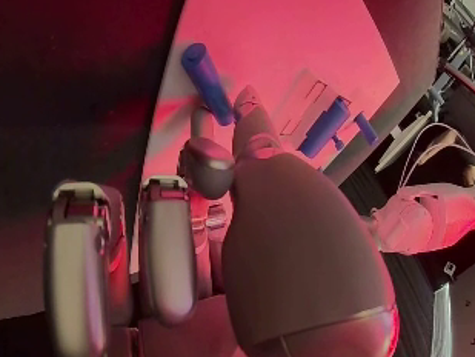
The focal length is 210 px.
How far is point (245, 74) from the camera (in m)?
0.135
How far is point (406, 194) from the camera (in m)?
0.331
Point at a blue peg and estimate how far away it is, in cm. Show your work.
Pixel: (205, 80)
Opposite edges: (189, 47), (228, 125)
Size in the image = √((228 - 189)² + (125 - 47)²) = 87 px
Actual size ≈ 4.7 cm
Depth = focal length × actual size / size in the image = 210 × 4.7 / 87 = 11.3 cm
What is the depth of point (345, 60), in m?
0.178
